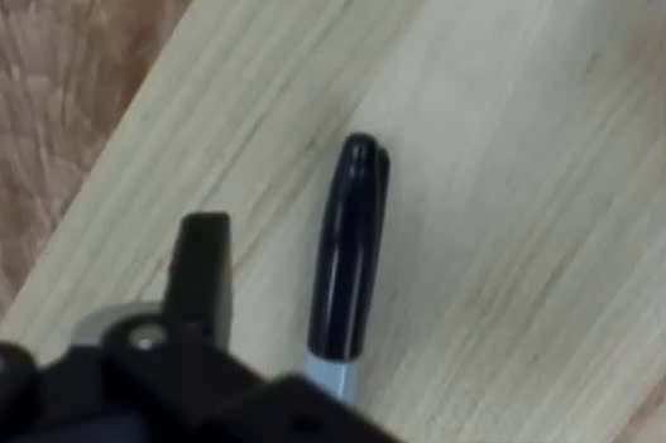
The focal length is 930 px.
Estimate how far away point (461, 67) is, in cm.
20.5
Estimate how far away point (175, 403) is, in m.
0.10
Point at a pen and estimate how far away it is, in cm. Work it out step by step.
Position in the image: (350, 222)
Endpoints: (316, 262), (376, 271)
Apparent size = √((376 - 316)² + (271 - 262)²) = 61 px
Physical size ≈ 1.4 cm
Distance = focal length · physical size / apparent size = 930 · 1.4 / 61 = 21.3 cm
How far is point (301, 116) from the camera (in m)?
0.21
